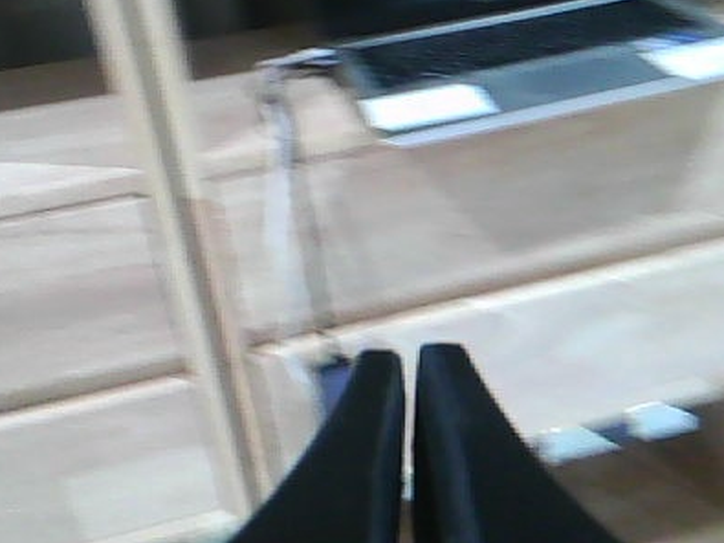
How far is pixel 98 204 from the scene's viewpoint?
24.66 inches

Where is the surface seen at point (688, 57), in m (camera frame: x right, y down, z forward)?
(0.240, -0.157, 0.649)

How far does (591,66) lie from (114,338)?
1.317ft

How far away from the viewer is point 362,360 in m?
0.112

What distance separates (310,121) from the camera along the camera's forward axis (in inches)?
26.01

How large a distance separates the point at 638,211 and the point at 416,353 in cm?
21.2

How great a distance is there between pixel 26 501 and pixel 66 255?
0.695 ft

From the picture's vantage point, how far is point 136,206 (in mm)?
631

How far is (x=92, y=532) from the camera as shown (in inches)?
29.82

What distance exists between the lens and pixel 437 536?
3.51 inches

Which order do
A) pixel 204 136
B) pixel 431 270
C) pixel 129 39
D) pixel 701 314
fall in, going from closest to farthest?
1. pixel 129 39
2. pixel 204 136
3. pixel 431 270
4. pixel 701 314

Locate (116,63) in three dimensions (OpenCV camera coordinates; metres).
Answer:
(-0.156, -0.132, 0.578)

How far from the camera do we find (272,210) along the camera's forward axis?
0.654m

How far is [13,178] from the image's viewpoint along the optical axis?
0.636m

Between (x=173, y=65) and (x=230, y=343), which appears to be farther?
(x=230, y=343)

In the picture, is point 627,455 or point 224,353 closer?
point 224,353

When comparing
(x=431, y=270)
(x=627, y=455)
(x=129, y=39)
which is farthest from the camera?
(x=627, y=455)

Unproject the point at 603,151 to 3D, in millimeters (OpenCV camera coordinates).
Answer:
(187, -92, 691)

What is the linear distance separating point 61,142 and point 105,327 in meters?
0.142

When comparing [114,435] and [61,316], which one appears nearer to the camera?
[61,316]

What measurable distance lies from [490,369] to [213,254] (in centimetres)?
25.4

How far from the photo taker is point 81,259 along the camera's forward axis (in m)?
0.643

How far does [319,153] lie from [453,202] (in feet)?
0.369
